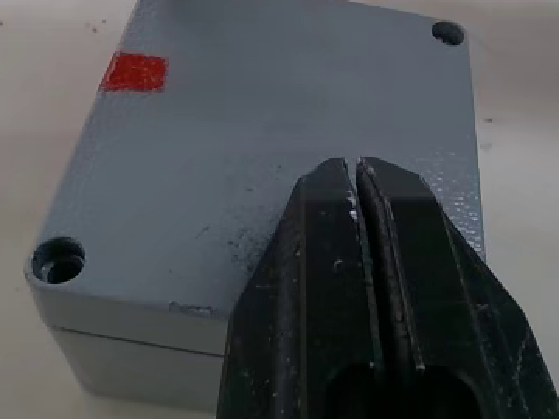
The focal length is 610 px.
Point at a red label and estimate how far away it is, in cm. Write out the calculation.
Location: (132, 72)
Edge pixels: (106, 72), (165, 72)
Apparent span = 165 - 106 = 59 px
Actual span ≈ 1.1 cm
Depth = focal length × actual span / apparent span = 610 × 1.1 / 59 = 11.4 cm
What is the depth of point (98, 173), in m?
0.101
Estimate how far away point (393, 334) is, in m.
0.063
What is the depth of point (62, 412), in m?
0.125
